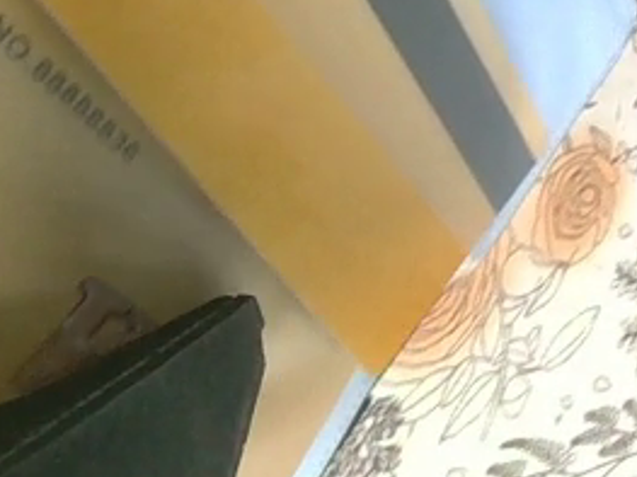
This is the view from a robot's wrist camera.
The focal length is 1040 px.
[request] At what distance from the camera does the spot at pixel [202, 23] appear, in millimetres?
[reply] About 136 mm
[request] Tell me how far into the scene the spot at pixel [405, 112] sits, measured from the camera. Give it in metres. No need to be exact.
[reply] About 0.16 m
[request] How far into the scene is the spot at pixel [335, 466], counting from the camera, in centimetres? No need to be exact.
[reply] About 19 cm
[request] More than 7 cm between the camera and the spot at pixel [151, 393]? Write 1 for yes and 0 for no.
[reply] 1
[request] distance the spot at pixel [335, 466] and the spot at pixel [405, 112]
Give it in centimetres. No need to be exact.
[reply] About 7 cm
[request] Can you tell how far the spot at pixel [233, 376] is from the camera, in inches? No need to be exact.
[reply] About 6 in
